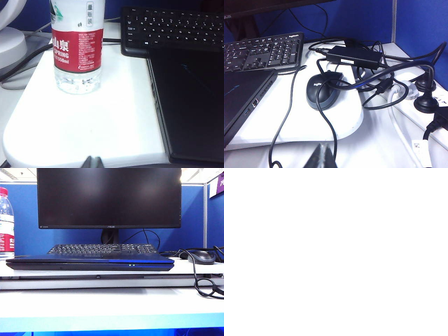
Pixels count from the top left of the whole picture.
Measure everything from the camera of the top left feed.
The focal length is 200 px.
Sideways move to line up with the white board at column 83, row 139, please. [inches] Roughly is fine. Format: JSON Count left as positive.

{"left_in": 1}

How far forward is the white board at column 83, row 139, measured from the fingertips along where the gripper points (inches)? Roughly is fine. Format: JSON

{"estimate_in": 3}

